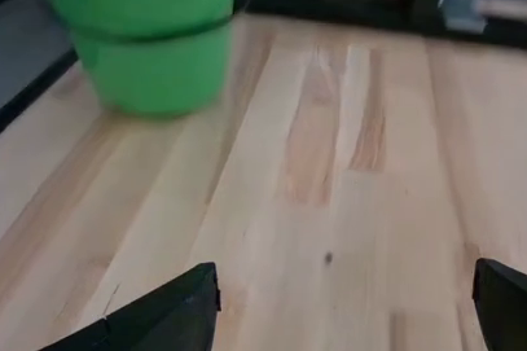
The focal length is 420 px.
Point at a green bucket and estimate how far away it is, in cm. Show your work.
Location: (149, 27)
Edge pixels: (75, 49), (228, 49)
Size in the image = 228 - 75 = 153 px
Physical size ≈ 11.7 cm
Distance = focal length × physical size / size in the image = 420 × 11.7 / 153 = 32.1 cm
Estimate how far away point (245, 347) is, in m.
0.237
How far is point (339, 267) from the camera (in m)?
0.281
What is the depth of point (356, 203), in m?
0.324
